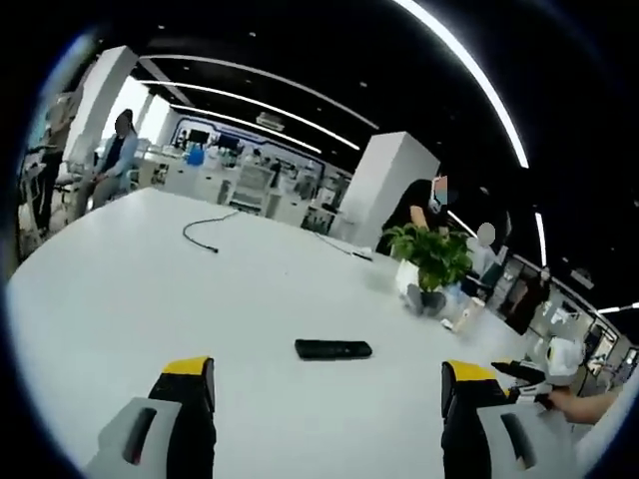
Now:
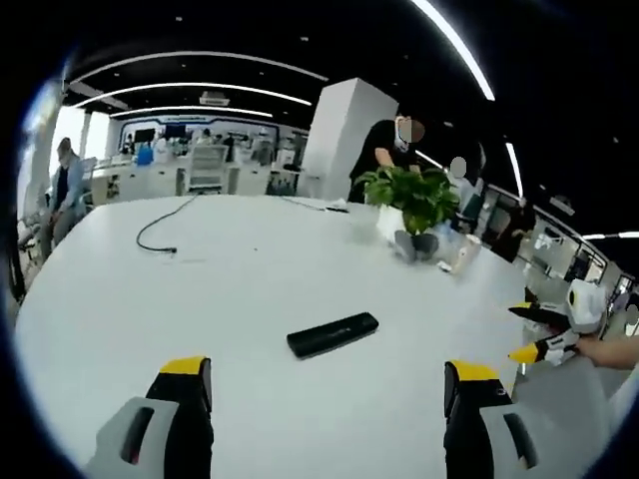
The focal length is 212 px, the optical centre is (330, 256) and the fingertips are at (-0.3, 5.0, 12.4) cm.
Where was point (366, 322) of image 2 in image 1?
[363, 349]
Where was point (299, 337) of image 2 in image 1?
[305, 344]
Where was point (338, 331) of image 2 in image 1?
[339, 349]
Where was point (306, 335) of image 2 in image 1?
[311, 344]
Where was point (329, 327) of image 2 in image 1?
[332, 344]
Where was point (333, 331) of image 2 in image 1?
[335, 348]
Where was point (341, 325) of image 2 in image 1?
[342, 345]
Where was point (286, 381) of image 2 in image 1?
[288, 381]
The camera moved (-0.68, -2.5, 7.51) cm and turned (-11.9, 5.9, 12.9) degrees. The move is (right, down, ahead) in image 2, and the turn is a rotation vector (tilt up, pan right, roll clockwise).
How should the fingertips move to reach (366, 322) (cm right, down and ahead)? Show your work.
Match in image 1: (363, 349)
Lens distortion: too large to triangulate
Estimated depth ~ 32.5 cm
Right of the camera ~ 5.8 cm
Down from the camera ~ 10.6 cm
From the fingertips = (right, down, depth) - fingertips = (5.8, 10.6, 32.5) - (-0.3, 5.0, 12.4) = (6.1, 5.6, 20.1) cm
Would the fingertips close on that exact spot? no
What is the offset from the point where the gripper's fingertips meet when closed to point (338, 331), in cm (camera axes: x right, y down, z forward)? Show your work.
Match in image 1: (339, 349)
Lens distortion: too large to triangulate
Estimated depth ~ 29.5 cm
Right of the camera ~ 1.2 cm
Down from the camera ~ 11.0 cm
From the fingertips = (right, down, depth) - fingertips = (1.2, 11.0, 29.5) - (-0.3, 5.0, 12.4) = (1.5, 6.0, 17.1) cm
Would the fingertips close on that exact spot? no
